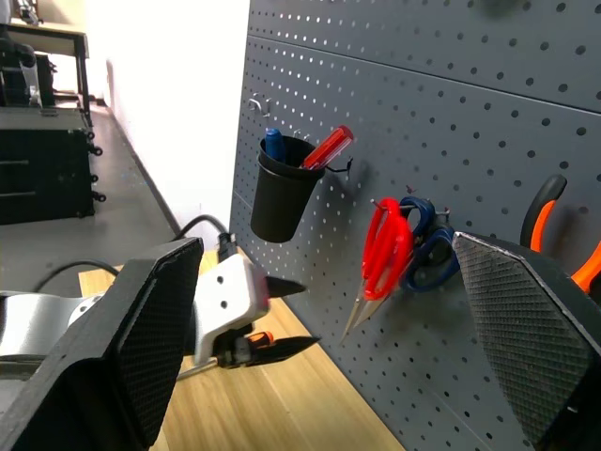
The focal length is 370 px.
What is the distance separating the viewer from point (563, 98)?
0.852 ft

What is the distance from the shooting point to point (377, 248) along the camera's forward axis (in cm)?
36.1

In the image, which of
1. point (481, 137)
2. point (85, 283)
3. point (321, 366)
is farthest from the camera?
point (85, 283)

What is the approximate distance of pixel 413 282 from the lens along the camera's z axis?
1.234ft

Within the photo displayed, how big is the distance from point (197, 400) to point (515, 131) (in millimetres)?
445

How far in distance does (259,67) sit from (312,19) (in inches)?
6.33

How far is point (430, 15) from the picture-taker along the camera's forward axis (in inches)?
13.39

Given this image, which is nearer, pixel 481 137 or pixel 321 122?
pixel 481 137

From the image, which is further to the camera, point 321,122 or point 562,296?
point 321,122

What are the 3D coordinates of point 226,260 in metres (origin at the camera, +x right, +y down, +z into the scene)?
(-0.051, 0.026, 0.276)

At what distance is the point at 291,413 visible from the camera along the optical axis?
0.45 m

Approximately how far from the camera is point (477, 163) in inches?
12.63

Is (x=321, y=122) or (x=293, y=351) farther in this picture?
(x=321, y=122)

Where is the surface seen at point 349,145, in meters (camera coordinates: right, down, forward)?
(0.067, -0.099, 0.458)

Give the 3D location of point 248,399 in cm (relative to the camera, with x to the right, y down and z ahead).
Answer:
(-5.9, 21.9, 46.2)

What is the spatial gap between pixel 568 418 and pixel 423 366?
1.273ft

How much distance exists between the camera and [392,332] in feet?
1.49

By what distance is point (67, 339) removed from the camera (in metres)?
0.06

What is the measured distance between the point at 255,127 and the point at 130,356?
63.8cm

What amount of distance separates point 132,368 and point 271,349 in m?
0.28

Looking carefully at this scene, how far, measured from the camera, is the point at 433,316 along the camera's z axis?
390mm

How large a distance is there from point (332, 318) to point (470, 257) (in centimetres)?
47.7

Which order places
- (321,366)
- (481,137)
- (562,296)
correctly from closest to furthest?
1. (562,296)
2. (481,137)
3. (321,366)
